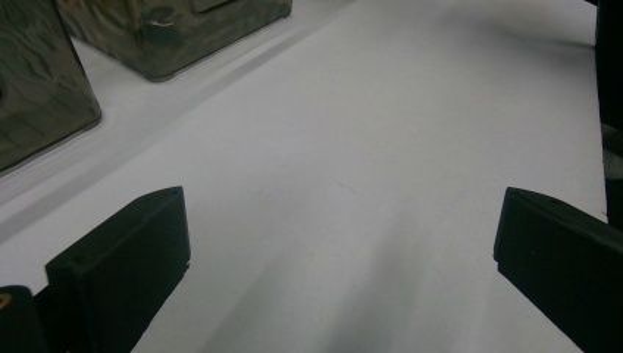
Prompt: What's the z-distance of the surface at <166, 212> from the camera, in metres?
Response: 0.076 metres.

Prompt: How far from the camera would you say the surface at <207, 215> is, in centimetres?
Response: 14.5 centimetres.

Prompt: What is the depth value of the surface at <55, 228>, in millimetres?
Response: 131 millimetres.

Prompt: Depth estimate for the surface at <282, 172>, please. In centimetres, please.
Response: 16.7 centimetres.

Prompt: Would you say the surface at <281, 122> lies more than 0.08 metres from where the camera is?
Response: Yes.

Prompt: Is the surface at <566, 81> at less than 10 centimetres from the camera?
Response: No.

